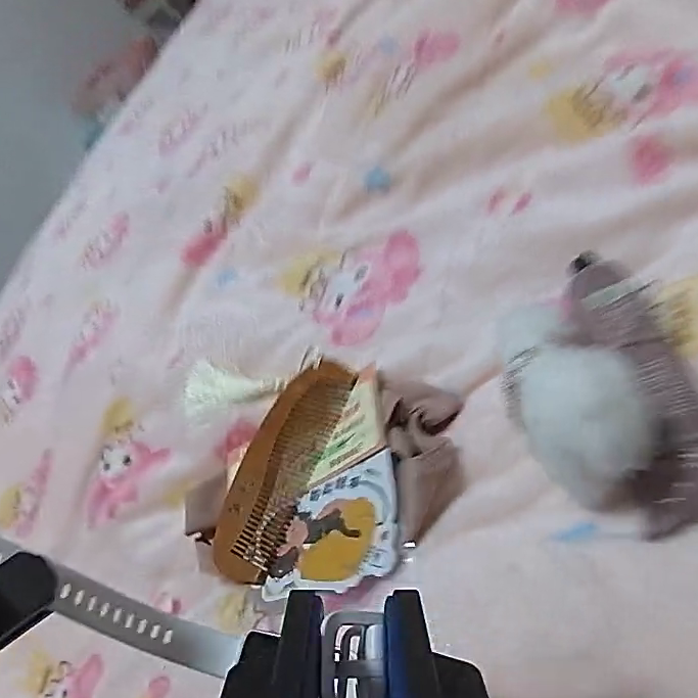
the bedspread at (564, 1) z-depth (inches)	14.0
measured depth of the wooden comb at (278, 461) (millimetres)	324
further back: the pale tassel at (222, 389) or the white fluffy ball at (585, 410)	pale tassel
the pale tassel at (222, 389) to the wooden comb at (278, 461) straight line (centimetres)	7.9
